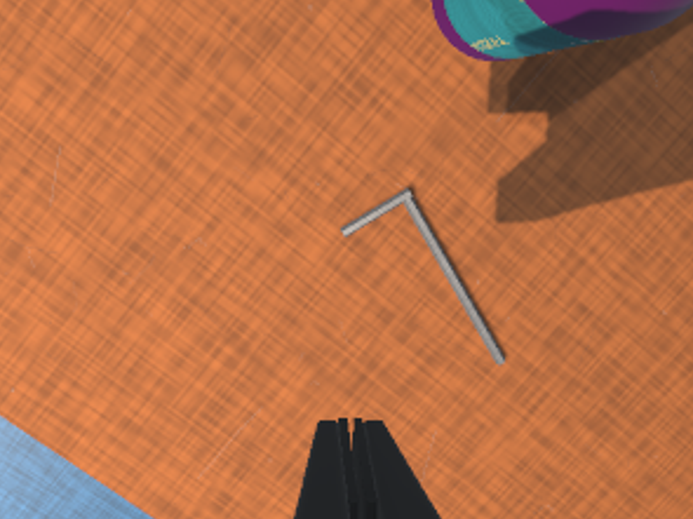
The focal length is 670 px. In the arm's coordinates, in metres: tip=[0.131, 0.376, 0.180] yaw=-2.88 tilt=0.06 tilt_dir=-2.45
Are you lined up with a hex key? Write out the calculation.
Hex key: at (438, 254)
Going straight down, the gripper lands at: (314, 304)
Offset right in the picture: about 0.044 m
Offset up in the picture: about 0.018 m
Picture right, in the arm's axes = (cos(yaw), sin(yaw)) = (cos(-2.88), sin(-2.88)) = (-0.966, -0.259)
Picture up, in the arm's axes = (-sin(yaw), cos(yaw)) = (0.259, -0.966)
Move = offset right * picture right + offset up * picture up = 0.044 * (-0.966, -0.259) + 0.018 * (0.259, -0.966) = (-0.038, -0.029) m
New position = tip + move = (0.131, 0.376) + (-0.038, -0.029) = (0.093, 0.347) m
Distance to move = sqrt((-0.038)^2 + (-0.029)^2) = 0.048 m
Lined up (within 0.02 m)? 0.048 >= 0.02, so no
